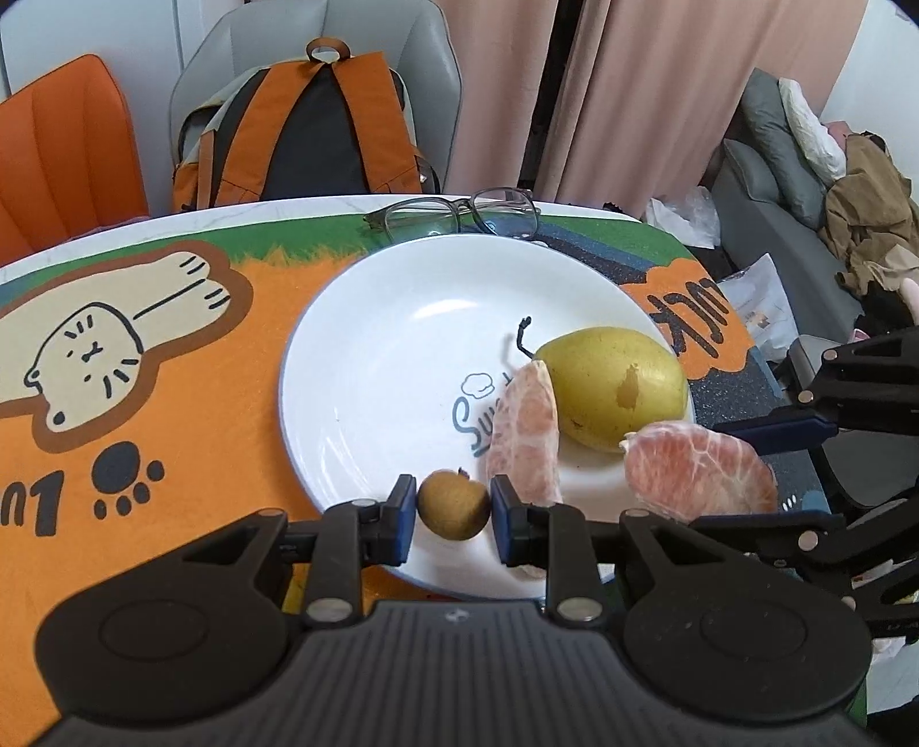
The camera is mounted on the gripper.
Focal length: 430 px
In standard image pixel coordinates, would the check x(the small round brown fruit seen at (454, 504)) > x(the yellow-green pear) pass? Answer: No.
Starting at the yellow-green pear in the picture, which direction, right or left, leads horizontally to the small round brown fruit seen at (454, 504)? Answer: Left.
